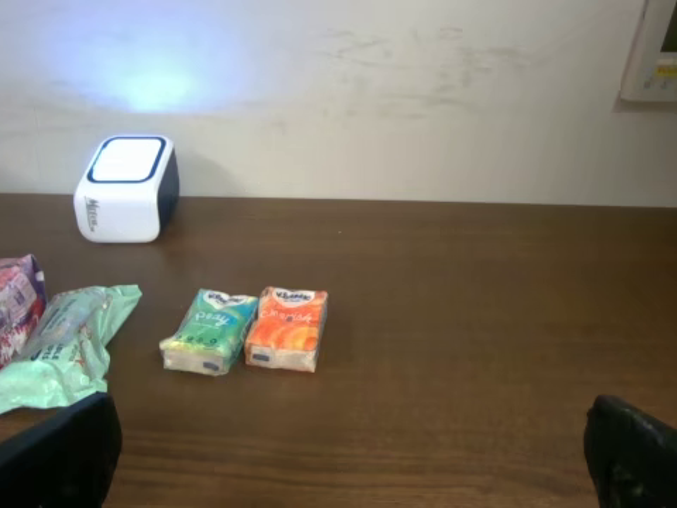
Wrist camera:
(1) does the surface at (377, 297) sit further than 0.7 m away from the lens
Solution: No.
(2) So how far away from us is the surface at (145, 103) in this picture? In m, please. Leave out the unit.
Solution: 0.584
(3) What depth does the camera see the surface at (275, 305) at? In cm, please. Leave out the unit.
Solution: 37.0
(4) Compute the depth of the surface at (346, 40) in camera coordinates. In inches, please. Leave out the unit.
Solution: 21.3
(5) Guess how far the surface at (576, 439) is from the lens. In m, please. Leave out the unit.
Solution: 0.293
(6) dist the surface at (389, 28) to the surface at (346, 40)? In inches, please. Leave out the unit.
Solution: 2.1
